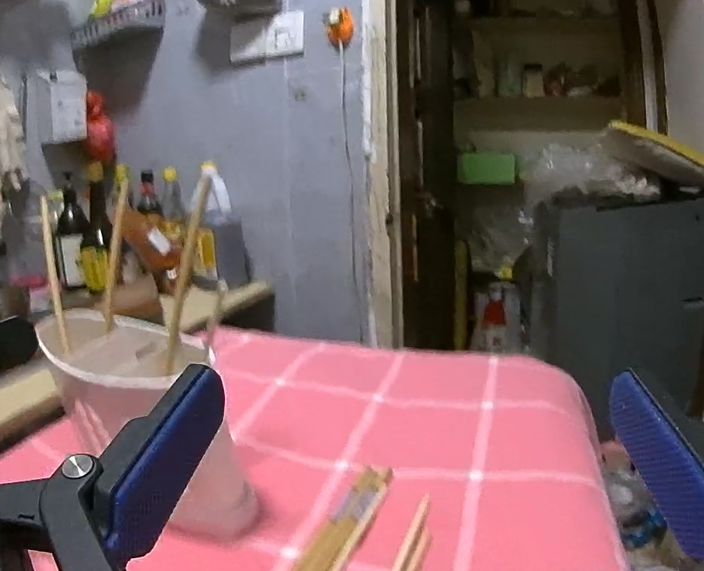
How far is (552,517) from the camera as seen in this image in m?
0.272

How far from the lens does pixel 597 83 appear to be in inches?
67.36

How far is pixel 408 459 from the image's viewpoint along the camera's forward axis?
0.366m

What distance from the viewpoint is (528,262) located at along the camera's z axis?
1669 millimetres

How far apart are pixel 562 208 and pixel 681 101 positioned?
0.799 meters

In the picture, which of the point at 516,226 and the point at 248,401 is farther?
the point at 516,226

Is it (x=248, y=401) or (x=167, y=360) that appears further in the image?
(x=248, y=401)

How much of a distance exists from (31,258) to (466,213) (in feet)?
5.692

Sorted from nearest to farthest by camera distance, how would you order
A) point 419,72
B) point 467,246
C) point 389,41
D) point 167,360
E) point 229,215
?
point 167,360 < point 389,41 < point 229,215 < point 419,72 < point 467,246

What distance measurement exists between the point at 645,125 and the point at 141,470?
2102 mm

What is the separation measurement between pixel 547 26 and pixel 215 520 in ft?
7.172

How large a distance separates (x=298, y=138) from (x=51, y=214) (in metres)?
0.635

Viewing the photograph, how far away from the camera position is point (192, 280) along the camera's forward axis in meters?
0.937

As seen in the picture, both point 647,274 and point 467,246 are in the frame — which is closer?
point 647,274

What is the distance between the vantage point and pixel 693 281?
999 millimetres

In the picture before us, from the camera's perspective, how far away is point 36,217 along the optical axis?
90.9cm

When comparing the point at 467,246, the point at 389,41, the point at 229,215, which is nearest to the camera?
the point at 389,41

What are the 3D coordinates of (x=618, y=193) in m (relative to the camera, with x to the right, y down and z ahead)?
(0.724, -0.240, 1.096)

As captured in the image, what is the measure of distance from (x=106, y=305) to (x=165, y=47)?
864 millimetres

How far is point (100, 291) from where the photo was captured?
883 millimetres

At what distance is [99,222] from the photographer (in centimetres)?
86.9

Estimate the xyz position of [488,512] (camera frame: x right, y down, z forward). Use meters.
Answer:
(0.091, 0.164, 0.291)

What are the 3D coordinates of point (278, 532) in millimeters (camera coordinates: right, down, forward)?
(-57, 176, 294)
